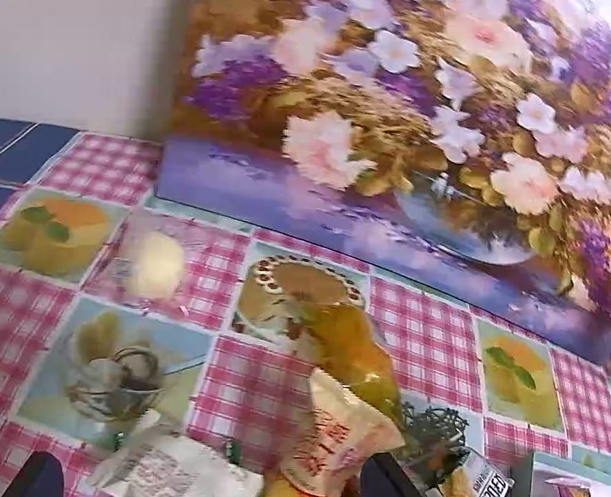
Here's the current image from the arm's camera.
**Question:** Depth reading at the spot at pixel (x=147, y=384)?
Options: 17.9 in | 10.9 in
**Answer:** 10.9 in

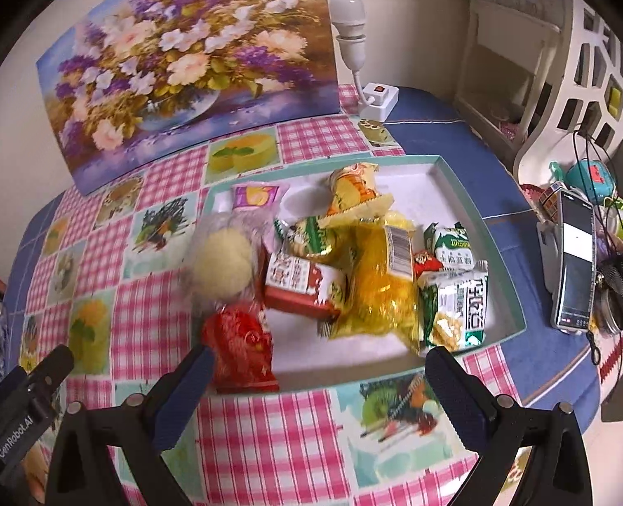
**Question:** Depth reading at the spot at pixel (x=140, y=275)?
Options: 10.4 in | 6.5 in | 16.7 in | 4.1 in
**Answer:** 10.4 in

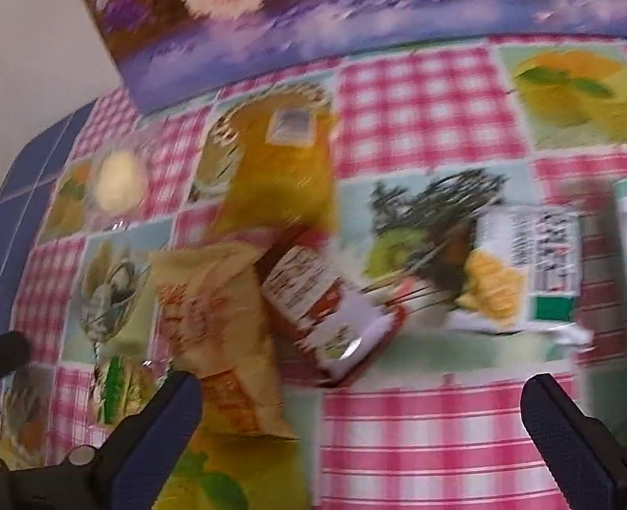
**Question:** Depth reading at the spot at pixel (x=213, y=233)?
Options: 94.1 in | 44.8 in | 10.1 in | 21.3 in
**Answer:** 10.1 in

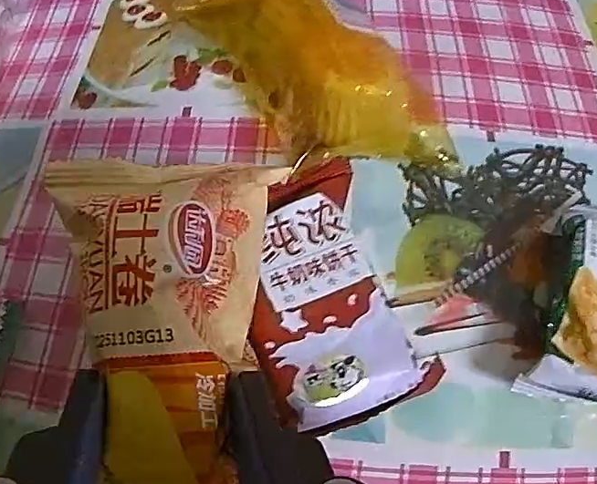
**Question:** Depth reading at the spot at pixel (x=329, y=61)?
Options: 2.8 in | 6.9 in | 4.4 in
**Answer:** 6.9 in

